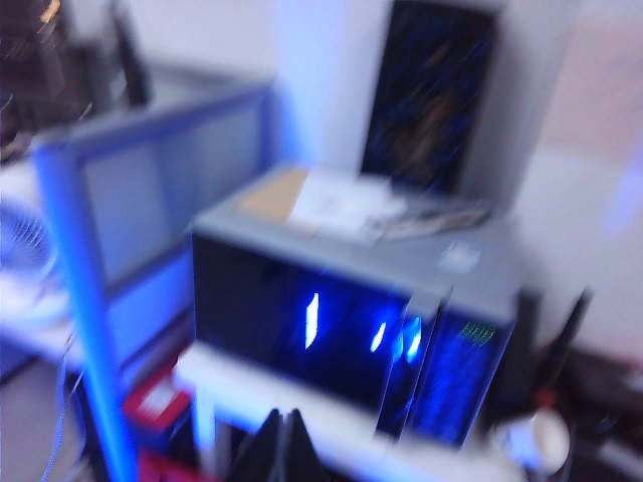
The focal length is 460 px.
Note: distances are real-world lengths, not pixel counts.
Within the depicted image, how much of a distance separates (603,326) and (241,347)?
691 mm

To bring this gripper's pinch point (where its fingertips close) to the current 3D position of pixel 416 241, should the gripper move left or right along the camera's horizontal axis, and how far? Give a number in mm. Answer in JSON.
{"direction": "right", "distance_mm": 140}

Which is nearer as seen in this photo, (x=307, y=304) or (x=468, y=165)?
(x=307, y=304)

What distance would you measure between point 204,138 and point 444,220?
1.620ft

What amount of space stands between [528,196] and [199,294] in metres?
0.61

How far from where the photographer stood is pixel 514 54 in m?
0.92

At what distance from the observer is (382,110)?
96.6cm

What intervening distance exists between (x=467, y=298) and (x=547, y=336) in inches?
19.33

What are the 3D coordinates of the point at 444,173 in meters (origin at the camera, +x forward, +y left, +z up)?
(0.941, -0.241, 0.136)

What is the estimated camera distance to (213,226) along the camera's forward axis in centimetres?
63.7

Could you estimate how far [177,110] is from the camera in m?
0.79

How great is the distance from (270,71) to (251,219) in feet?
2.01

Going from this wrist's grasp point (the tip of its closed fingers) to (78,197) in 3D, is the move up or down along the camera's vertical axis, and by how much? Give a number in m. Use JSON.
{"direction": "up", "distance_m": 0.094}

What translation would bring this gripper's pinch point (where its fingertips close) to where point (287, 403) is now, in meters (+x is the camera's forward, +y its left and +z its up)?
(0.609, 0.052, -0.215)

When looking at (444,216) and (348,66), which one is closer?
(444,216)

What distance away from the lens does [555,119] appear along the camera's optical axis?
30.43 inches

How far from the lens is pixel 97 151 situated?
2.087 ft

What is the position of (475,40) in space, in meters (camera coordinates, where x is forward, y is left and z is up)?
(0.864, -0.279, 0.374)

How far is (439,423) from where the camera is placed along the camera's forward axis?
0.64 m

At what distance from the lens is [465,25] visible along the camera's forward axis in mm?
863

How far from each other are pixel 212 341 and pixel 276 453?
2.248 ft

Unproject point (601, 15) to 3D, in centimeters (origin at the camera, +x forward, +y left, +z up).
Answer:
(68.7, -41.2, 33.7)

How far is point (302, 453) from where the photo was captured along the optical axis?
8.2 centimetres

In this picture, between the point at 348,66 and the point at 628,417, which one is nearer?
the point at 628,417

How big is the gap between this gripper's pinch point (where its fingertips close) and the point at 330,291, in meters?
0.51
